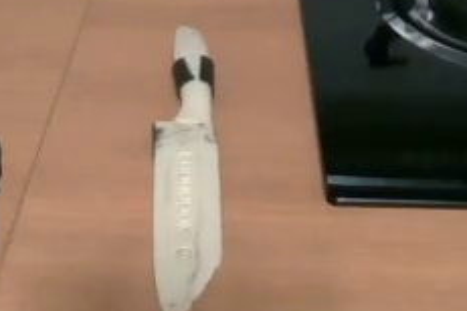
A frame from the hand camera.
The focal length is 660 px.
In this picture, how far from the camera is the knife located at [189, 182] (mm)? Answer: It's 423 millimetres away.
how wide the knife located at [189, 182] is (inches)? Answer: I'd say 1.6 inches.
